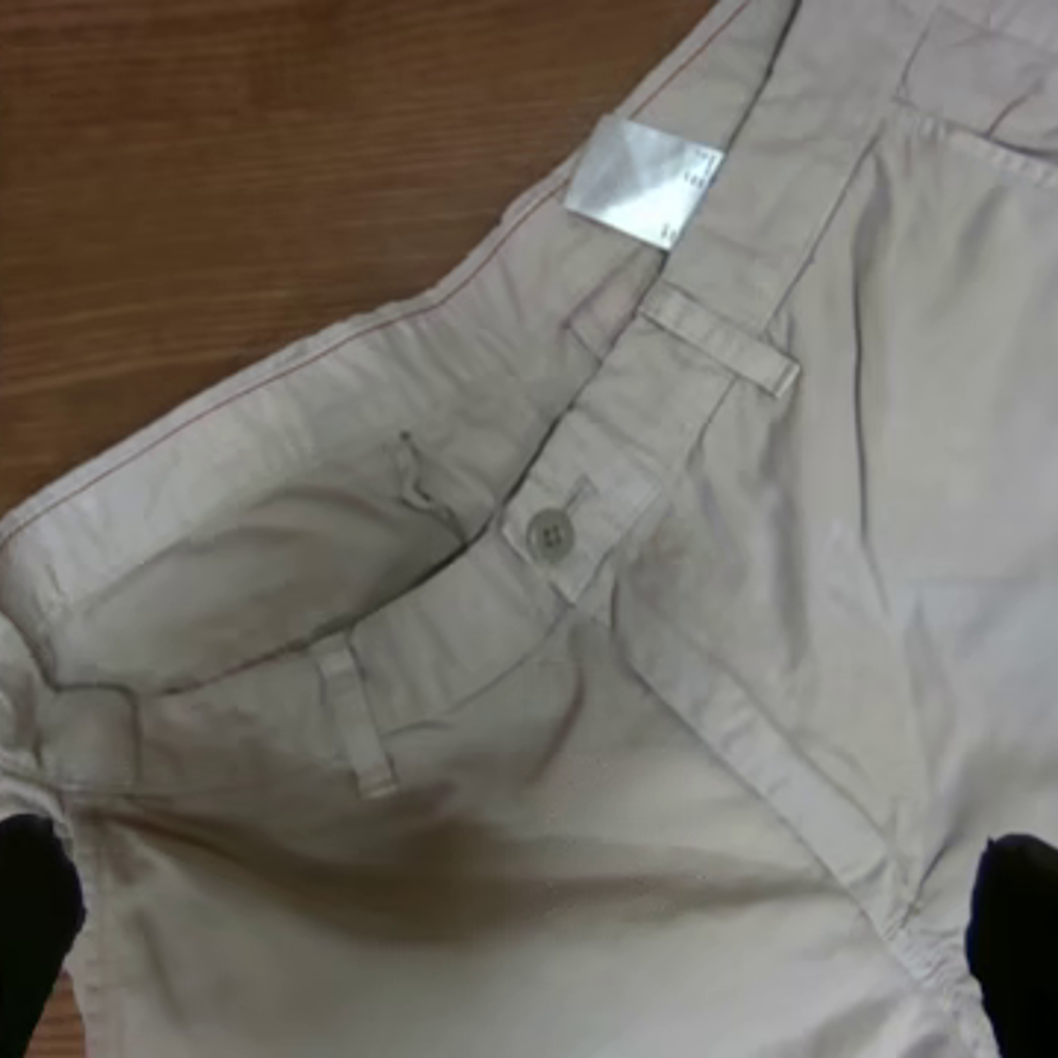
1. I'm curious how wide the white label is. (in cm)
roughly 4.1 cm
2. Please report the distance between the lens and the white label. (in cm)
roughly 32.4 cm
